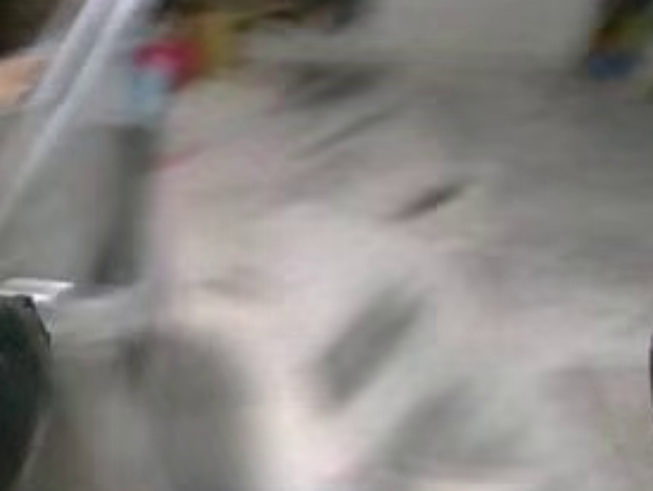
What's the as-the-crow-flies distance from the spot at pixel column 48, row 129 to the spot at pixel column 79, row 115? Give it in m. 0.027
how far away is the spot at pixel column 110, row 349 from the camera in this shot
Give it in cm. 83.9
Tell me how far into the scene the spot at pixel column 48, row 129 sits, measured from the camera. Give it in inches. 28.6
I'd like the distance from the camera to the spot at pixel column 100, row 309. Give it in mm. 827
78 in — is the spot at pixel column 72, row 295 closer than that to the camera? Yes
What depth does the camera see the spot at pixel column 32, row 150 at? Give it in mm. 733
